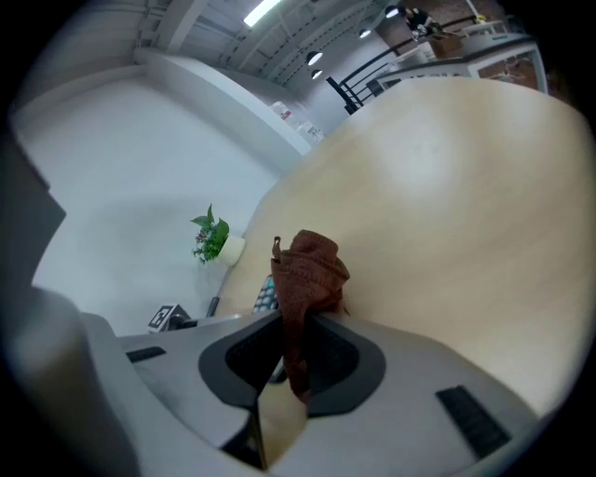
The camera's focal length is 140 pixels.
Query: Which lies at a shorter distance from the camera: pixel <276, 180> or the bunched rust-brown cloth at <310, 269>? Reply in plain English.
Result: The nearer to the camera, of pixel <276, 180> and the bunched rust-brown cloth at <310, 269>, is the bunched rust-brown cloth at <310, 269>.
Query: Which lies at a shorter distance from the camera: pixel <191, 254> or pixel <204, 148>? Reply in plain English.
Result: The nearer to the camera, of pixel <191, 254> and pixel <204, 148>, is pixel <191, 254>.
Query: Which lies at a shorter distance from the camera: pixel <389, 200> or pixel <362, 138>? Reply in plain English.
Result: The nearer to the camera, of pixel <389, 200> and pixel <362, 138>, is pixel <389, 200>.
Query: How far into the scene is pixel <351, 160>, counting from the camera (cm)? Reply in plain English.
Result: The depth of pixel <351, 160> is 26.8 centimeters.
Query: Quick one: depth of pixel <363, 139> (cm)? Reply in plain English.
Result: The distance from the camera to pixel <363, 139> is 27.9 centimeters.
